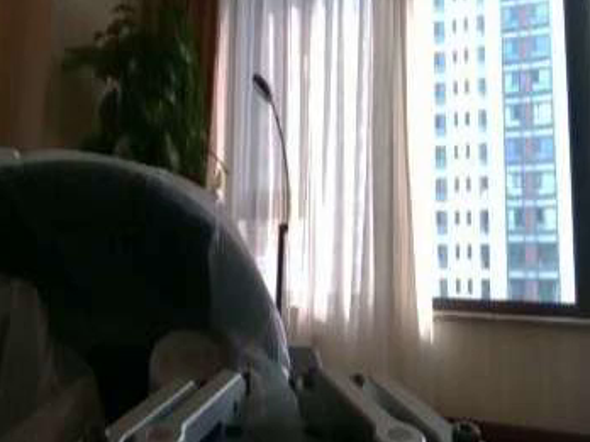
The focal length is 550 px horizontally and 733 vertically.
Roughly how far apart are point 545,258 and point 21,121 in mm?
2672

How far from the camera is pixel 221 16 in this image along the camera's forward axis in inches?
133.81

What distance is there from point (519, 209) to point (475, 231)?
9.04 inches

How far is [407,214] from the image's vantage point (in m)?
2.920

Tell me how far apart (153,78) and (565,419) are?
2.249 metres

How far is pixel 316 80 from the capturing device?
3205 millimetres

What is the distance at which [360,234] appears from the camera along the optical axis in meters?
2.996

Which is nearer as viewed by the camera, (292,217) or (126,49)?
(126,49)

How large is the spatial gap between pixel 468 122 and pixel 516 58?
13.90 inches

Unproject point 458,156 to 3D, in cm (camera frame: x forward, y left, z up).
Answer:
(311.6, -88.0, 26.8)

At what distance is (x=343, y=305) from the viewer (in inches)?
116.96

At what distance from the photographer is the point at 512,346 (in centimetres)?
279.7

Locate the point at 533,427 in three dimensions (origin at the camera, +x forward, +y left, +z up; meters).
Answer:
(2.722, -1.088, -0.713)

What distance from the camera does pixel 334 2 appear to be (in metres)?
3.222

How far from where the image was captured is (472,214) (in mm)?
3062

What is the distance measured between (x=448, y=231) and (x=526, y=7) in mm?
1009

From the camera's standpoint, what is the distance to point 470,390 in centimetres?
283.1

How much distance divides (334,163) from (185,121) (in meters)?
0.865

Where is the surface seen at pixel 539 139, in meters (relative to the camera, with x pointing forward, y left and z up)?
(3.006, -1.260, 0.322)

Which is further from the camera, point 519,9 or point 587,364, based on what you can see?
point 519,9
